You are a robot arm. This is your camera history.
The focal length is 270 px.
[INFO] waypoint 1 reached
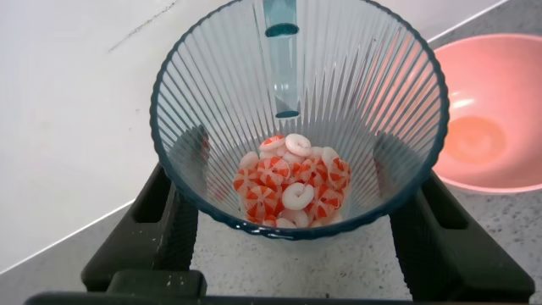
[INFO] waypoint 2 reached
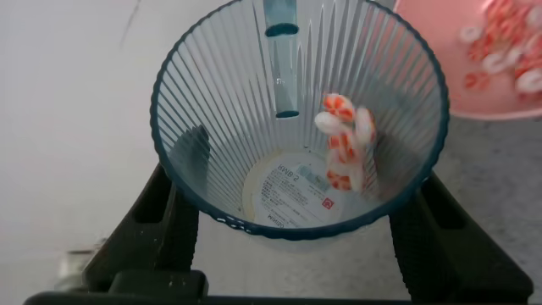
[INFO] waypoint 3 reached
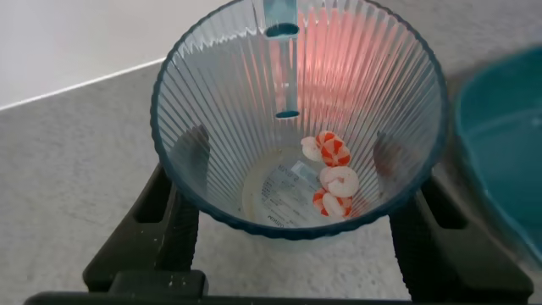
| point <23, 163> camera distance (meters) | 0.408 |
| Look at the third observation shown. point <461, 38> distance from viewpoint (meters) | 0.350 |
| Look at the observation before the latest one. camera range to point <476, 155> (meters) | 0.228 |
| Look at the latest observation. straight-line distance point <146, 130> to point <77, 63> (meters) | 0.155 |
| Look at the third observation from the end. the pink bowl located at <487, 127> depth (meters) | 0.273 |
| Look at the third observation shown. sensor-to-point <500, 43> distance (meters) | 0.338 |
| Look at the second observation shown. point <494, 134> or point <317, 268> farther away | point <317, 268> |
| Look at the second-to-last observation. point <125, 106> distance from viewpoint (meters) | 0.390 |
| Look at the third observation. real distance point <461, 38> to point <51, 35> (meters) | 0.539 |
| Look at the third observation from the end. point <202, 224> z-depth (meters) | 0.403 |
